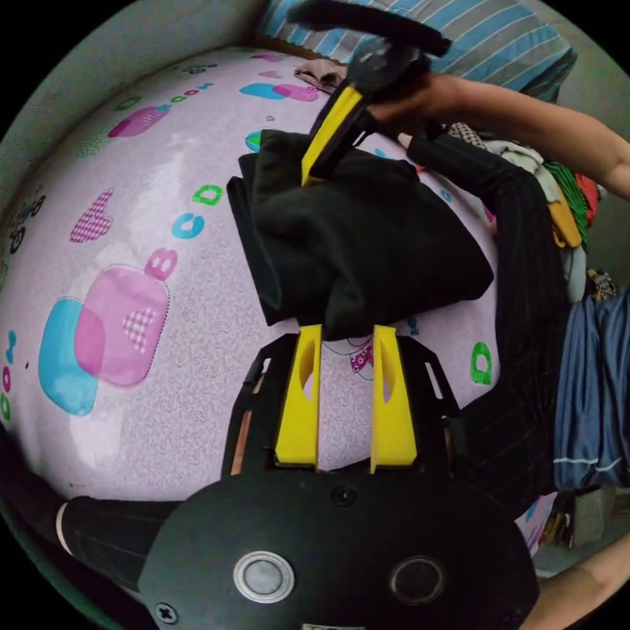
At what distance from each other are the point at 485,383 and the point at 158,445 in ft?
1.828

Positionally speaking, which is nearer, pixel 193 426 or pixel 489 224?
pixel 193 426

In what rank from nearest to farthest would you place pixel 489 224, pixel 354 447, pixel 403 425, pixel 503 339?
pixel 403 425
pixel 354 447
pixel 503 339
pixel 489 224

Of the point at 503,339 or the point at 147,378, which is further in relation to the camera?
the point at 503,339

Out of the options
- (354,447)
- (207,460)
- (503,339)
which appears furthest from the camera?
(503,339)

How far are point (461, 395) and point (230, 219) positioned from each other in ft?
1.547

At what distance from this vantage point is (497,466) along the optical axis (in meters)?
0.155

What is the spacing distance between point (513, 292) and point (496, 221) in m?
0.187

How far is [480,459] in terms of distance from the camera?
0.550 feet

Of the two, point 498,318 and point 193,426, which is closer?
point 193,426

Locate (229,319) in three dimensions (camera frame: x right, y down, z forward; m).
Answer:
(-0.099, 0.004, 0.241)

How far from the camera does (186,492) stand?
0.171 meters

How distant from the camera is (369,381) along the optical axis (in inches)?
10.59

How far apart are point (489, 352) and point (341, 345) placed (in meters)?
0.365

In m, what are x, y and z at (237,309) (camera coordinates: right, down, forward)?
(-0.091, -0.007, 0.247)

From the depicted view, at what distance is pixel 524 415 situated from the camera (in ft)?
0.654

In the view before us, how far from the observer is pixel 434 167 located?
441 mm

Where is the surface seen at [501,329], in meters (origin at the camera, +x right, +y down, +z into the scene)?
(0.425, 0.026, 0.378)

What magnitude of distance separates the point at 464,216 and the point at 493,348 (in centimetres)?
38.2

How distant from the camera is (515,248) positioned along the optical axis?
0.328 m

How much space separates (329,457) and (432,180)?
683mm

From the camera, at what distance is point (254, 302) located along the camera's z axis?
0.255 m

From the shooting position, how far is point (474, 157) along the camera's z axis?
34.4cm
